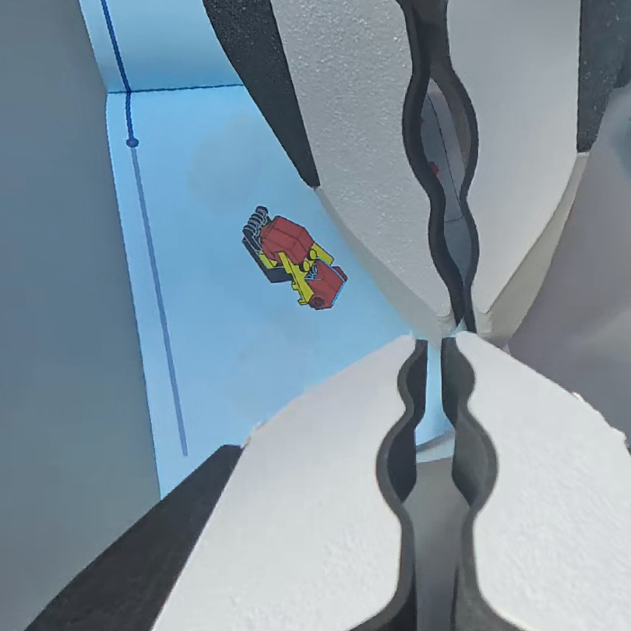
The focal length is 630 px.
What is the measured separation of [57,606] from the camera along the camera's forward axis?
7.3 centimetres

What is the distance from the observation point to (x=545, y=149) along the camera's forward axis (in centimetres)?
13.0

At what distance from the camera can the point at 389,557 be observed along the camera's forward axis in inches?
2.88

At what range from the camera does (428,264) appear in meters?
0.143

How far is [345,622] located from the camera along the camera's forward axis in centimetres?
6.6

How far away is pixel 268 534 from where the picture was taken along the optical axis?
0.079m
